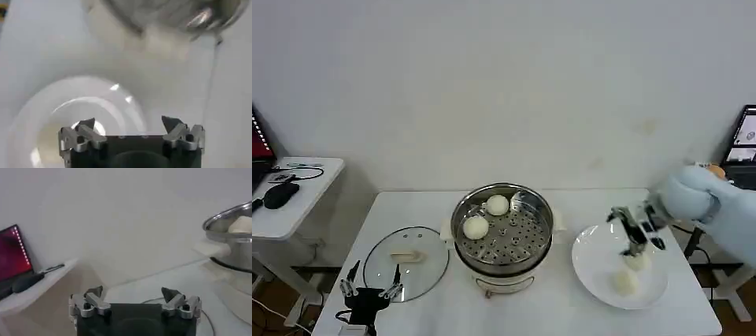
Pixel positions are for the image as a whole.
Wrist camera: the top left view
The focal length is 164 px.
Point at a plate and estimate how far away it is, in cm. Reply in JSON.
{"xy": [60, 112], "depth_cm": 36.8}
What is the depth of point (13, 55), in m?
0.346
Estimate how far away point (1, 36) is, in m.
0.339
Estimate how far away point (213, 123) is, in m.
0.486
